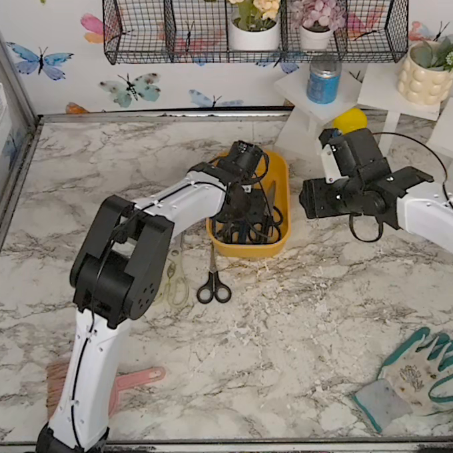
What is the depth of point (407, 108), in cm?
93.9
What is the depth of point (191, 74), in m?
1.196
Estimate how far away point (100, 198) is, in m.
1.088
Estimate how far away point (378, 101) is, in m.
0.959
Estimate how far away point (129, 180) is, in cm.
111.6
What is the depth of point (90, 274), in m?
0.592
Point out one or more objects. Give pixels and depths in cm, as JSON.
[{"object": "green white work glove", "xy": [406, 383], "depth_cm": 82.8}, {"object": "purple flowers in white pot", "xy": [316, 13], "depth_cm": 89.6}, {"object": "succulent in cream bubble pot", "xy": [429, 70], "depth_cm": 87.5}]
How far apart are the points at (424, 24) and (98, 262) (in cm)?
86.1
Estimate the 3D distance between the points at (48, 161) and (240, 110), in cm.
47.3
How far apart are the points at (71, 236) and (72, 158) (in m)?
0.216
